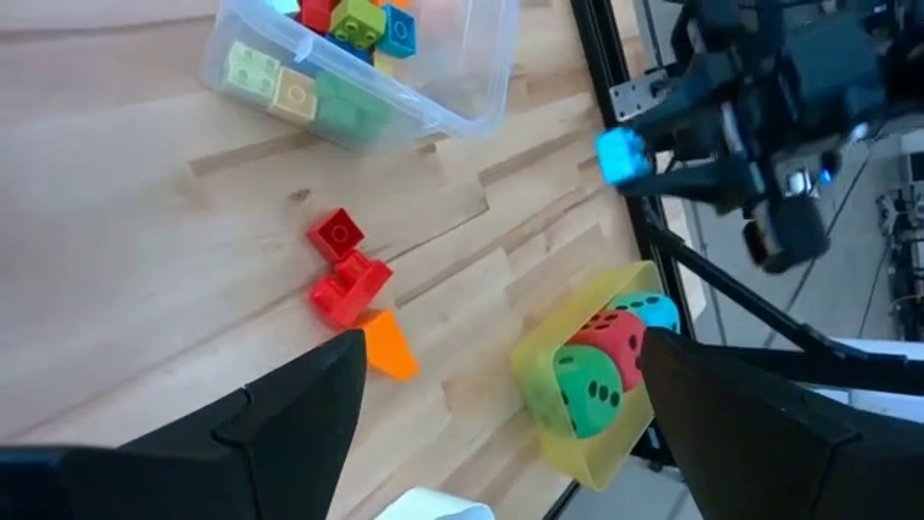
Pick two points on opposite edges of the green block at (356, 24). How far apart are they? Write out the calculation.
Real span ~ 4.0 cm
Edges: (331, 24), (384, 24)
Span in pixels = 384 - 331 = 53 px
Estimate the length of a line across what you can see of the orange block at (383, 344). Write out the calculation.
Real span ~ 6.2 cm
Edges: (369, 313), (399, 378)
Span in pixels = sqrt((399 - 369)**2 + (378 - 313)**2) = 72 px
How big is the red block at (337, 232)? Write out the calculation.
Real span ~ 3.6 cm
Edges: (319, 249), (352, 221)
Span in pixels = sqrt((352 - 319)**2 + (249 - 221)**2) = 43 px
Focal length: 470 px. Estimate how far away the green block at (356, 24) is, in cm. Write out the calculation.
Distance = focal length * real span / span in pixels = 470 * 4.0 / 53 = 35.5 cm
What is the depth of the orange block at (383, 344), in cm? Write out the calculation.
Distance = focal length * real span / span in pixels = 470 * 6.2 / 72 = 40.5 cm
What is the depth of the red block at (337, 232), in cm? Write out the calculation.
Distance = focal length * real span / span in pixels = 470 * 3.6 / 43 = 39.3 cm
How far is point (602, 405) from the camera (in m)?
0.506
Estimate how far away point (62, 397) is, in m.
0.279
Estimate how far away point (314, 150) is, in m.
0.391
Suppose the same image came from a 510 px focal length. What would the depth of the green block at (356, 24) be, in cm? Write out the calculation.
Distance = focal length * real span / span in pixels = 510 * 4.0 / 53 = 38.5 cm
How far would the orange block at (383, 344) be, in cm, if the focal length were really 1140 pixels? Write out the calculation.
Distance = focal length * real span / span in pixels = 1140 * 6.2 / 72 = 98.2 cm
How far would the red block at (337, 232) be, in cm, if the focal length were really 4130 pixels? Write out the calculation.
Distance = focal length * real span / span in pixels = 4130 * 3.6 / 43 = 345.8 cm
